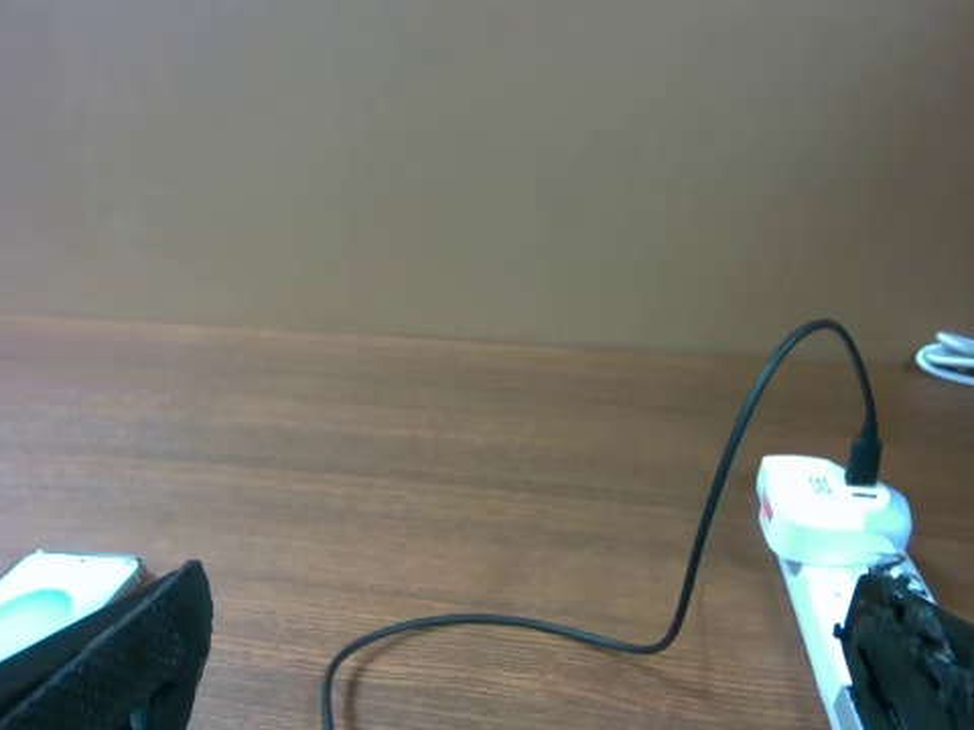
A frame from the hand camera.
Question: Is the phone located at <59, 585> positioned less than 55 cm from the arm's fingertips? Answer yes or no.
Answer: yes

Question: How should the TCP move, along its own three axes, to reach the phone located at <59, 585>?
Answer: 24.0 cm left, 16.9 cm down and 18.1 cm forward

